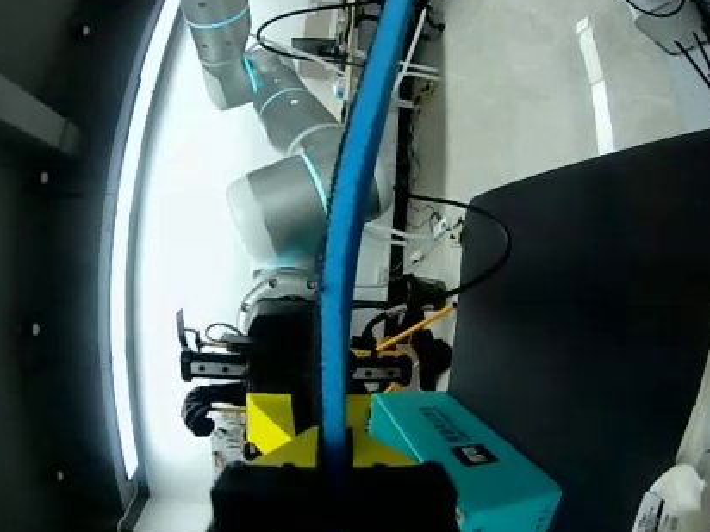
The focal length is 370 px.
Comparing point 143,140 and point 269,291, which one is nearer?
point 269,291

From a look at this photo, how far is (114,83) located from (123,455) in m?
3.46

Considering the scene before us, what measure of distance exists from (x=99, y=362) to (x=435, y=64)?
3898 mm

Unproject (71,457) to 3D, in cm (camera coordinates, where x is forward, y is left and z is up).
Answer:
(237.1, 277.6, -181.9)

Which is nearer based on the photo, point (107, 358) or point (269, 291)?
point (269, 291)

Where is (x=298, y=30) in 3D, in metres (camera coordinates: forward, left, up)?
(3.010, 0.500, 2.349)

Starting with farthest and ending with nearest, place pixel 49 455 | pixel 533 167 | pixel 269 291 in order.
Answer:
pixel 49 455
pixel 533 167
pixel 269 291

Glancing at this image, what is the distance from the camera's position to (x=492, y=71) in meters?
1.92

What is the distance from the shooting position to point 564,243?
0.43 m

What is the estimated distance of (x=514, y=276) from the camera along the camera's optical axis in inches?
21.16

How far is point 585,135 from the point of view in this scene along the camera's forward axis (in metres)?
1.22

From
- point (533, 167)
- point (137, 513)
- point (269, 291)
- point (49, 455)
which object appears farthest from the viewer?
point (137, 513)

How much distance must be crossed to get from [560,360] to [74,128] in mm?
3497

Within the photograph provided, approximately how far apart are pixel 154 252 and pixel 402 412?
2.98m

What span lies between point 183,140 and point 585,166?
3.24 meters

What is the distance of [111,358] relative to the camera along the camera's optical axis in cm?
247.4

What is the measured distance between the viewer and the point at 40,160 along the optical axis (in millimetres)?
2116

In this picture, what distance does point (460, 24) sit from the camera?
2.23 m

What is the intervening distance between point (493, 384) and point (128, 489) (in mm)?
3918

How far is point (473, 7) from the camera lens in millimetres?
2021

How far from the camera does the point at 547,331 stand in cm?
44.4

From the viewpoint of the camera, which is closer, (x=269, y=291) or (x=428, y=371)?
(x=269, y=291)

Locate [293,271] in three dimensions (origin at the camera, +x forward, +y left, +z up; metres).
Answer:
(0.362, 0.061, -0.005)
